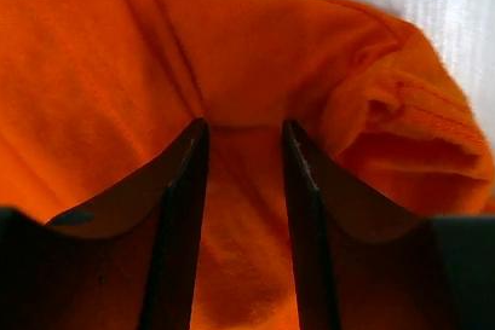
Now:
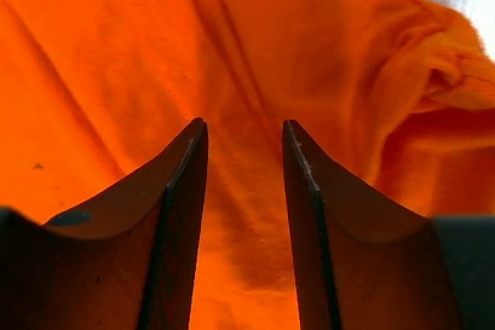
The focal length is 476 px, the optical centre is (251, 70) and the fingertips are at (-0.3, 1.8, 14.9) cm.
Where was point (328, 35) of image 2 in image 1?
[283, 54]
